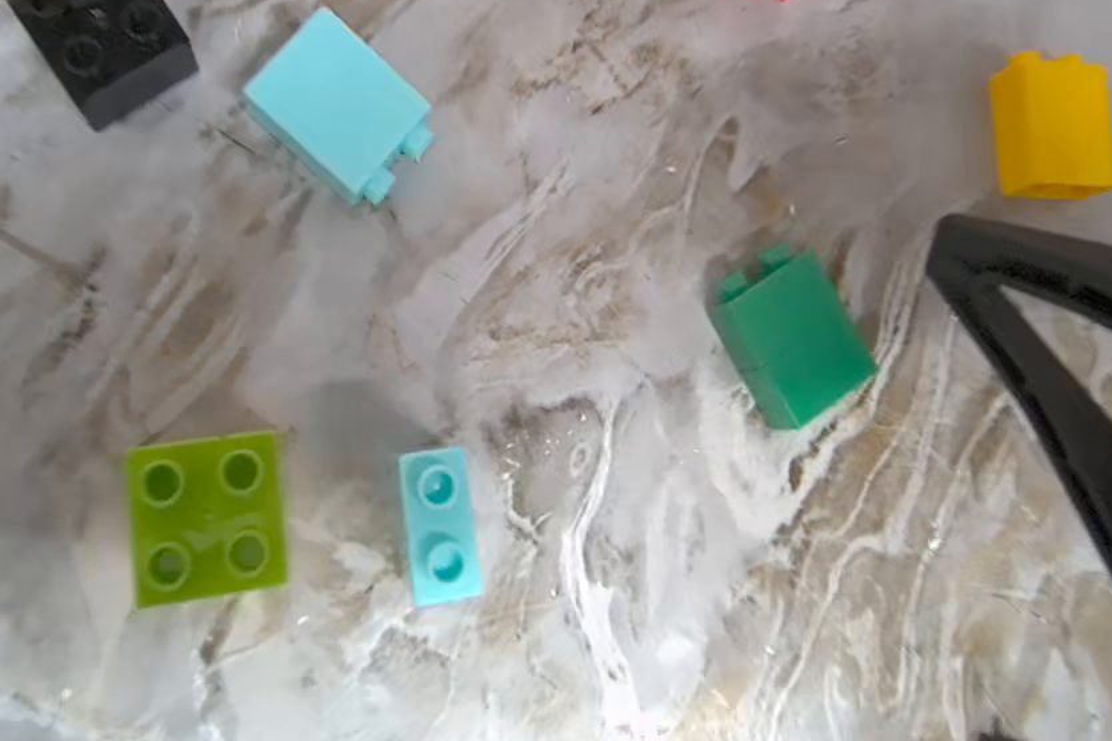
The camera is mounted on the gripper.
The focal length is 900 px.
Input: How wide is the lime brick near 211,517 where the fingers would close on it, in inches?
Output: 1.3
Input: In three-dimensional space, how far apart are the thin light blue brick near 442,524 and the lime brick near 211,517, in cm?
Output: 5.0
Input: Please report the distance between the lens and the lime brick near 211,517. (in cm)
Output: 19.3
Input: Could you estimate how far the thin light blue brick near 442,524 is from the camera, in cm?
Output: 20.4
